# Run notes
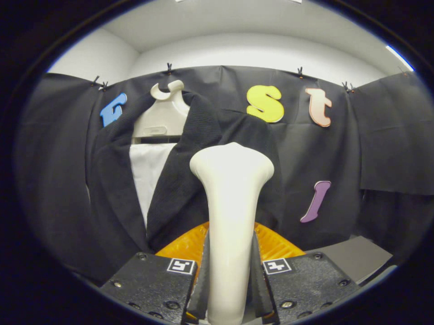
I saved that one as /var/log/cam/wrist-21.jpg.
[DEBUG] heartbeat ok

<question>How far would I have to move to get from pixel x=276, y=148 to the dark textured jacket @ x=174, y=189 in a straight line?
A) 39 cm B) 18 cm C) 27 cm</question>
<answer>B)</answer>
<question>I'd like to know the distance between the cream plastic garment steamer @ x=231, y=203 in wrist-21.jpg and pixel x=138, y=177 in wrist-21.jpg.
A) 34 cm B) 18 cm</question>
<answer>B)</answer>
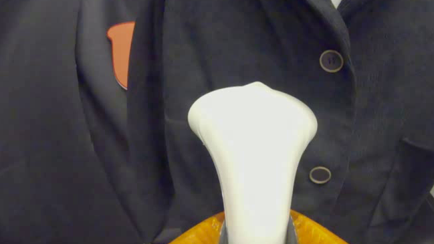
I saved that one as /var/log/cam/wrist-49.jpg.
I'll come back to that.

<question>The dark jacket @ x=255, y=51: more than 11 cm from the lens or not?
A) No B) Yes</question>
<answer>B)</answer>
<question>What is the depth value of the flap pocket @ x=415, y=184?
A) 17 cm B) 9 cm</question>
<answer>A)</answer>
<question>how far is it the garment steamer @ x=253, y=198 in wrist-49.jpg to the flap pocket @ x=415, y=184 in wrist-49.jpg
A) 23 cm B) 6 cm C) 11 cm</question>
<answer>A)</answer>
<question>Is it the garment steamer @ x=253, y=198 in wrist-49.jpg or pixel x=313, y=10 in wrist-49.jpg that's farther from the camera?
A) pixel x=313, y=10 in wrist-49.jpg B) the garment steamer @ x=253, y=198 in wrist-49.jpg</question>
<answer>A)</answer>
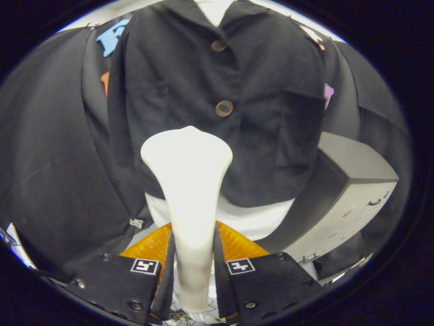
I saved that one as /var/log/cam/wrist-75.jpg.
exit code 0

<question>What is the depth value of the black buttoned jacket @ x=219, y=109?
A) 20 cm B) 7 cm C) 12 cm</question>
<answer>A)</answer>
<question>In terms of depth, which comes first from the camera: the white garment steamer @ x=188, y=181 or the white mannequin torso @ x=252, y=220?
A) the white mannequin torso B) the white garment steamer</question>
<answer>B)</answer>
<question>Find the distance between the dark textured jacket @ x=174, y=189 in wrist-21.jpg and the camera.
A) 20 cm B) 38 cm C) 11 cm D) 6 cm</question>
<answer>A)</answer>
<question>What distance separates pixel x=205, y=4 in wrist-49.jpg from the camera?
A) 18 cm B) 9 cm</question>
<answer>A)</answer>
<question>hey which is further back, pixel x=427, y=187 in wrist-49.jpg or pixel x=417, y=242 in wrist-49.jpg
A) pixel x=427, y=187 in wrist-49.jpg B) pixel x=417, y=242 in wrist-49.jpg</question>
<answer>B)</answer>
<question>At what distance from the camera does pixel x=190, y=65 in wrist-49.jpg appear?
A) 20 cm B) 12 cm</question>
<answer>A)</answer>
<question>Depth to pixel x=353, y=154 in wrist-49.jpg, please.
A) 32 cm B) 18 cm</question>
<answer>B)</answer>
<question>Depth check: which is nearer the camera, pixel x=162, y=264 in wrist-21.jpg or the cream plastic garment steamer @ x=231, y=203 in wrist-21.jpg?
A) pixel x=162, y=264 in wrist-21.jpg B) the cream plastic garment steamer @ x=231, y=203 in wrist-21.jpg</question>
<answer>A)</answer>
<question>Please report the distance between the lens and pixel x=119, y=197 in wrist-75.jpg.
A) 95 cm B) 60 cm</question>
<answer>A)</answer>
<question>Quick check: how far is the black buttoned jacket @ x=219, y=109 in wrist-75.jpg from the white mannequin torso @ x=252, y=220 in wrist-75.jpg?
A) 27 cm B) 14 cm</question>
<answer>A)</answer>
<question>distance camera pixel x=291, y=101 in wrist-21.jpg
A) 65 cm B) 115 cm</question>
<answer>A)</answer>
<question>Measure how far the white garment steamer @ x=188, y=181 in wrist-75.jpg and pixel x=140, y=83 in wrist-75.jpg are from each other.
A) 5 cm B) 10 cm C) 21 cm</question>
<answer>C)</answer>
